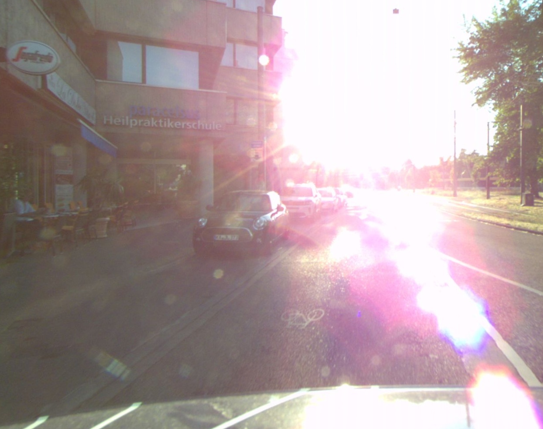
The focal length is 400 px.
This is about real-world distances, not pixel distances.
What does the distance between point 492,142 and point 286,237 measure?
87.7ft

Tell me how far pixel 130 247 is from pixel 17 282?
3734 mm

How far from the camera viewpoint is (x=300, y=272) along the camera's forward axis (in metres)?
8.00

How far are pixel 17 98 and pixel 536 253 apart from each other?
40.1 feet

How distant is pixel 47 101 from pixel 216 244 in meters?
5.87

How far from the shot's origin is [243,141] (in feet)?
91.0

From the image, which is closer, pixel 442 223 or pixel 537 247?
pixel 537 247

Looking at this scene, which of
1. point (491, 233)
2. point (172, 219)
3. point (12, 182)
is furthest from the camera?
point (172, 219)

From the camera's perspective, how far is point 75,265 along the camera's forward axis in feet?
31.0

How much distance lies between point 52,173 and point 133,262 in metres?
9.33

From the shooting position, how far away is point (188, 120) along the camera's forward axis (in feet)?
58.2

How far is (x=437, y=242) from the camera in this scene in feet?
35.2

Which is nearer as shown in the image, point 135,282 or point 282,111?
point 135,282

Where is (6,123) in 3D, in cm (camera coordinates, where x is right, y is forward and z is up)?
(-682, 1294, 254)

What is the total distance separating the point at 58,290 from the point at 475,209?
2251cm

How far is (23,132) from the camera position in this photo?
14.2 m

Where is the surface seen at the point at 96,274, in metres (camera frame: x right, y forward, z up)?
(-3.01, 8.55, -1.06)

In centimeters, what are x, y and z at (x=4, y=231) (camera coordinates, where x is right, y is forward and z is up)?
(-463, 890, -27)

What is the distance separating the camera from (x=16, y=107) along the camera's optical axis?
38.8ft

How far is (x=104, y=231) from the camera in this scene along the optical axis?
40.8ft

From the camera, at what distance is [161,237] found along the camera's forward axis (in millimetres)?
13559

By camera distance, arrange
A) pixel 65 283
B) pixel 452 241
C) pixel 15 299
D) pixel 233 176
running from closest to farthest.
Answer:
pixel 15 299
pixel 65 283
pixel 452 241
pixel 233 176

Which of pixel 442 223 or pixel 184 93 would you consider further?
pixel 184 93
